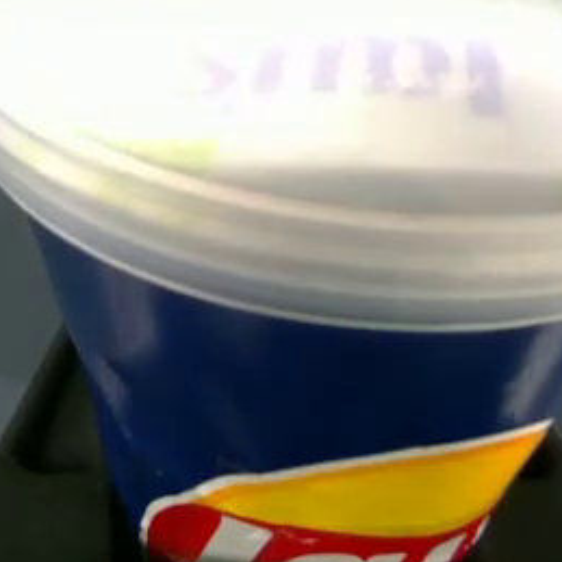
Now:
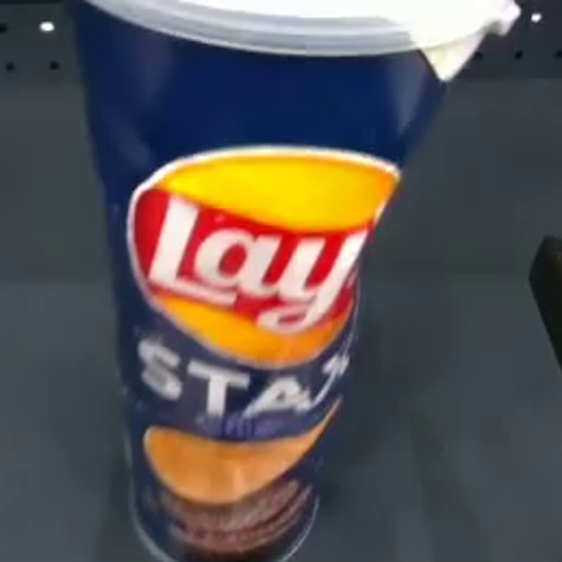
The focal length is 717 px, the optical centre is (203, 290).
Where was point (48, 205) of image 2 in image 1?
[7, 279]
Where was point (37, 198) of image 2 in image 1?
out of view
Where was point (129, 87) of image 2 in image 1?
moved
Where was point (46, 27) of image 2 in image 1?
hidden
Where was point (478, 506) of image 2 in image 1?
out of view
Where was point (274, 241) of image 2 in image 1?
moved
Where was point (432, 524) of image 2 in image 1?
out of view
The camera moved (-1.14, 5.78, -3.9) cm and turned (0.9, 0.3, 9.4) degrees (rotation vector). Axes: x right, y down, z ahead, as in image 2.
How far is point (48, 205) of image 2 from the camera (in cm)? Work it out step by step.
In image 1: (7, 279)
Lens distortion: small
Corrected for the turn = (7, 279) rotated by (-0.9, -0.3, -9.4) degrees = (5, 323)
Disparity in y = 323 - 205 = 118 px
Pixels from centre = 323 - 290 = 33 px
Depth = (focal length × move down - pixels from centre × move ahead) / disparity = (717 × 5.78 - 33 × (-3.9)) / 118 = (4144.26 - (-128.7)) / 118 = 4272.96 / 118 = 36.2 cm
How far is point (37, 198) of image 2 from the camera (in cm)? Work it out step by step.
In image 1: out of view, so can't triangulate
Depth ≈ 36.4 cm
